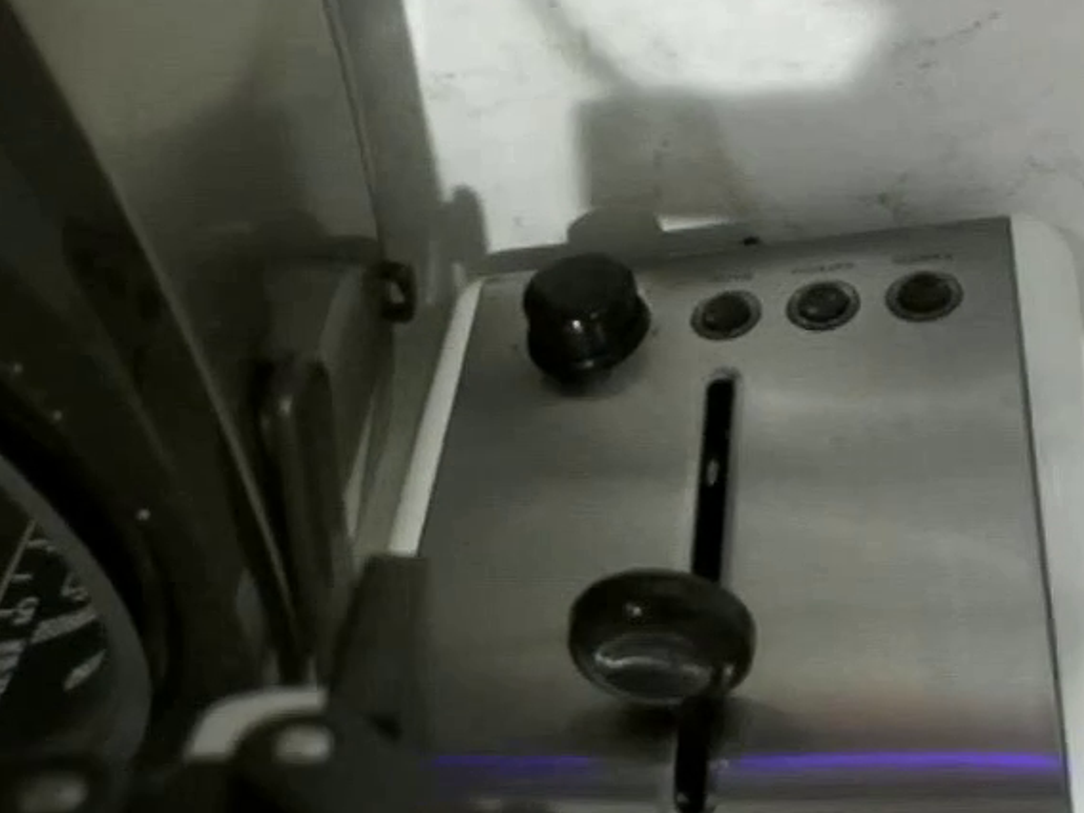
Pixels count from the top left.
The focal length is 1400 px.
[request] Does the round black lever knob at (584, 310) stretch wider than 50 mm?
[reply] No
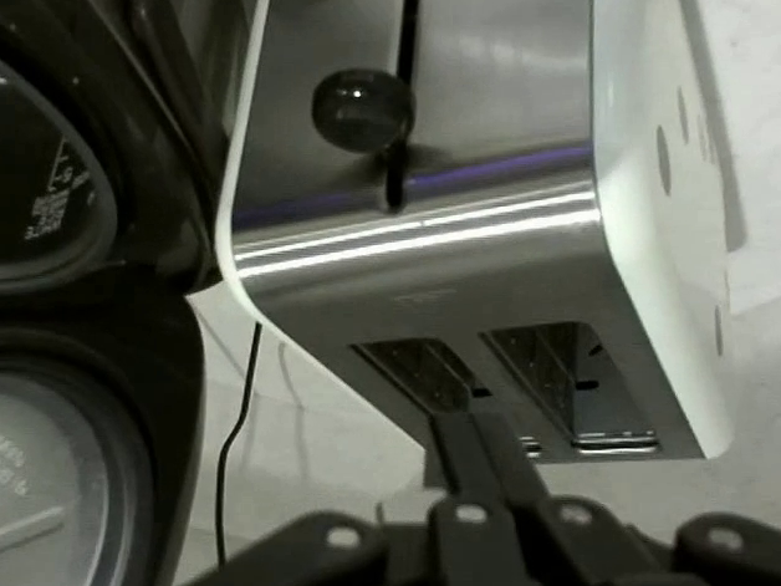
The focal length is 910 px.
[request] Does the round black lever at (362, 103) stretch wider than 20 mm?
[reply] Yes
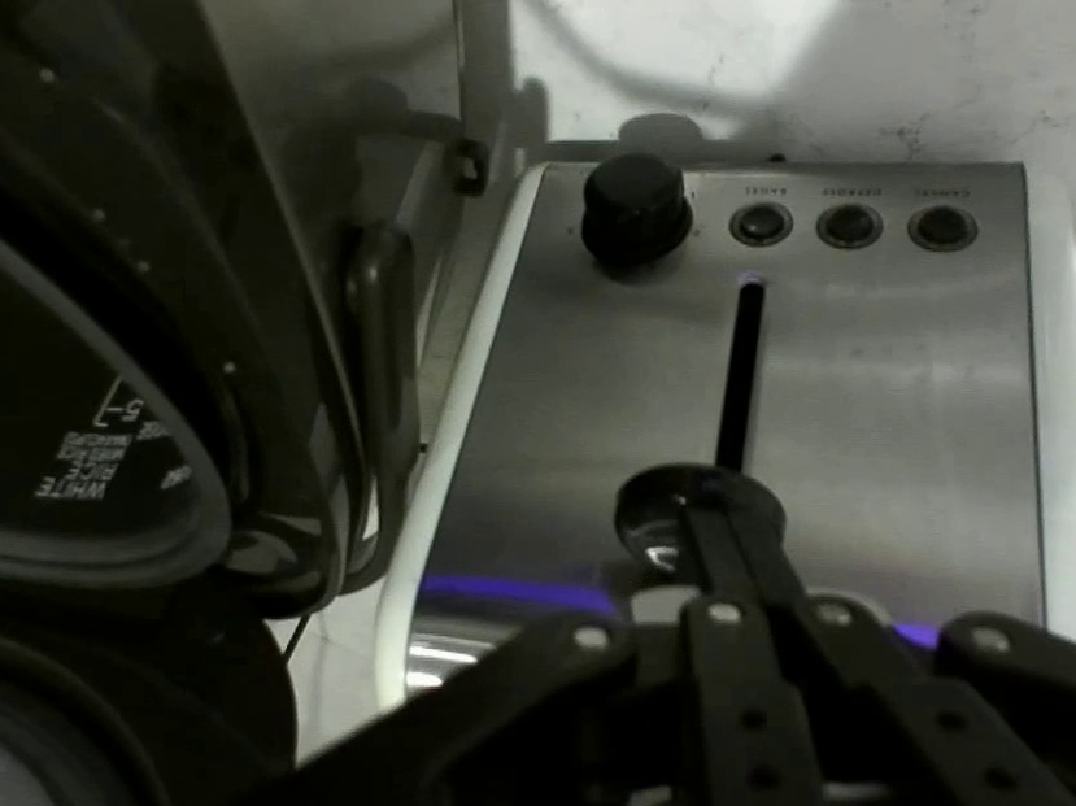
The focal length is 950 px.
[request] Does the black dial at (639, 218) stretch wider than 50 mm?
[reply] No
